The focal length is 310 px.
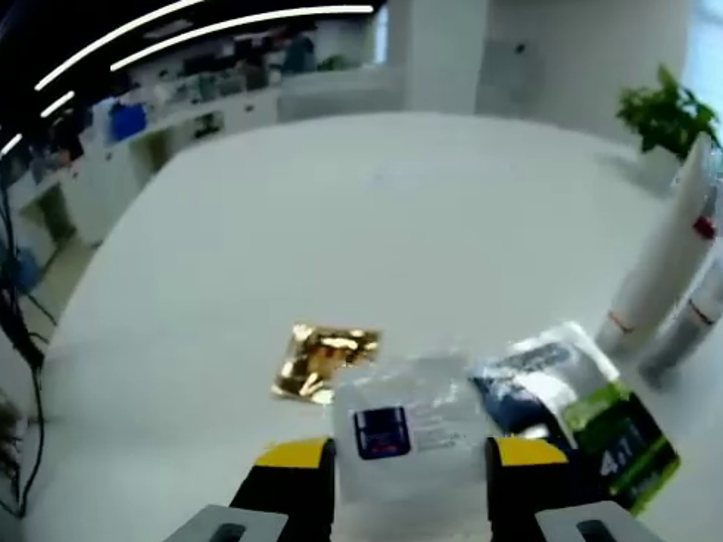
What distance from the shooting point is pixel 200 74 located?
3269 millimetres

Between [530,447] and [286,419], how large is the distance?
0.487 feet

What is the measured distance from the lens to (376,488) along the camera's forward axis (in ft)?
0.323

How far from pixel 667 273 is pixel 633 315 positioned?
4.4 centimetres

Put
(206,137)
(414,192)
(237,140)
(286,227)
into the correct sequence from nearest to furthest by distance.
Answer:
(286,227) → (414,192) → (237,140) → (206,137)

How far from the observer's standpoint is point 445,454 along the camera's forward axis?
9.9 centimetres

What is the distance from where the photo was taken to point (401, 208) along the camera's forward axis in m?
0.381

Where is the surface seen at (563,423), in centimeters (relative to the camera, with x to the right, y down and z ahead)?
(12.8, 9.6, 15.1)

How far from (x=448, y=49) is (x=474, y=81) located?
41.7 cm

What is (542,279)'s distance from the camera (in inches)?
10.63

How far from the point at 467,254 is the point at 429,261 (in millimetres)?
44

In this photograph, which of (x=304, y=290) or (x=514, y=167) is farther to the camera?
(x=514, y=167)

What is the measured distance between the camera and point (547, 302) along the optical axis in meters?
0.244

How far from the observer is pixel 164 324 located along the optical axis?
0.247 m

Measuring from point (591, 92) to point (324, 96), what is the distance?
7.028 feet

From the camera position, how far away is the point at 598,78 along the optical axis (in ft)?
5.012

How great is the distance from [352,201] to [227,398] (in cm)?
28.8

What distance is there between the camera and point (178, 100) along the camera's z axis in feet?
11.209

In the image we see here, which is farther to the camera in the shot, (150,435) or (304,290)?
(304,290)

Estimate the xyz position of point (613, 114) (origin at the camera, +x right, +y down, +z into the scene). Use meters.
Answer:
(1.784, -1.253, 1.531)

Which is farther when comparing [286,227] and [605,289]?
[286,227]

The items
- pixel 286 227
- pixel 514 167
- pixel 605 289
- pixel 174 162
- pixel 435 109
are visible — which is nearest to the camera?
pixel 605 289

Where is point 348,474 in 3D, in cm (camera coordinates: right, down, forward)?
(-0.7, 7.8, 10.3)
